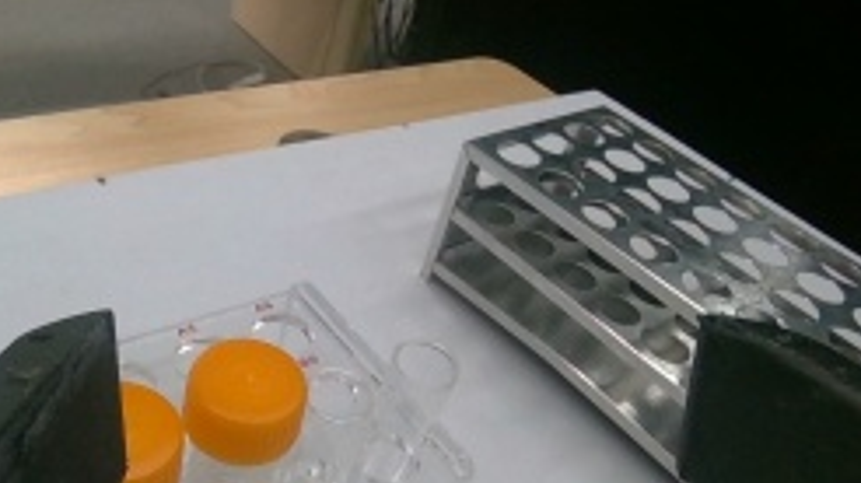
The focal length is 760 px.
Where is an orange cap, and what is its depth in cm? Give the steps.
Location: (246, 383)
Edges: (246, 341), (246, 463)
Size in pixels = 463 − 341 = 122 px
Actual size ≈ 2.2 cm
Distance = focal length × actual size / size in pixels = 760 × 2.2 / 122 = 13.7 cm
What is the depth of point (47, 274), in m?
0.319
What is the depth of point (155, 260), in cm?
33.8
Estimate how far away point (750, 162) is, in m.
1.062
